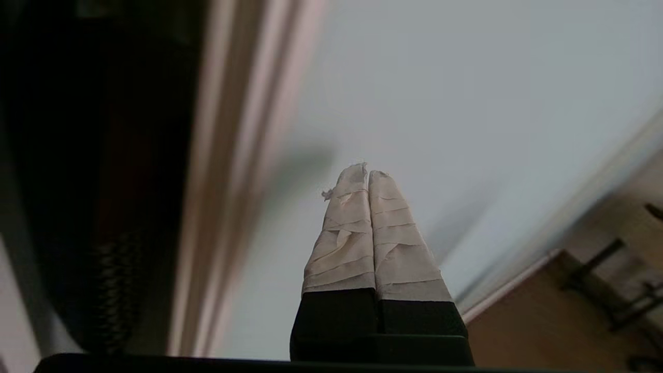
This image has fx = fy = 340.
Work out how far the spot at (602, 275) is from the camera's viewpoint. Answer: about 80.8 inches
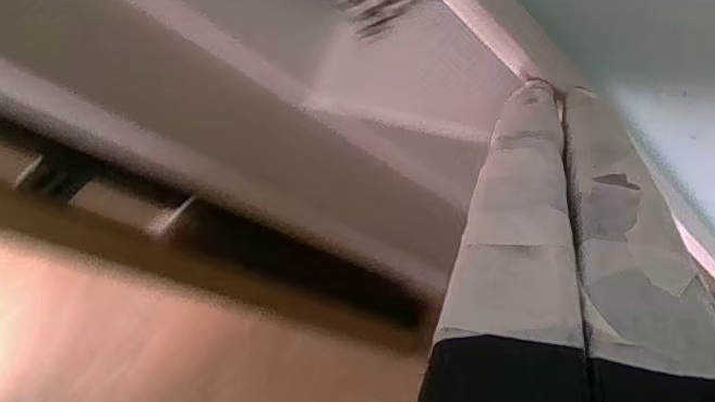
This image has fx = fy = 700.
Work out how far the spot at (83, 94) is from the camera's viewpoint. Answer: about 25.4 inches
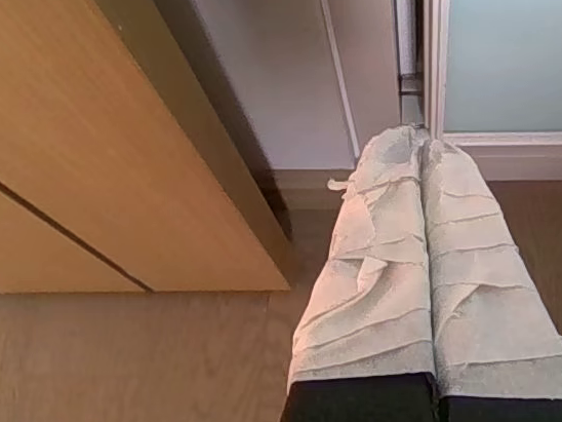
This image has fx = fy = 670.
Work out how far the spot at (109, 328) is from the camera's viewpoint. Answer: about 32.4 inches
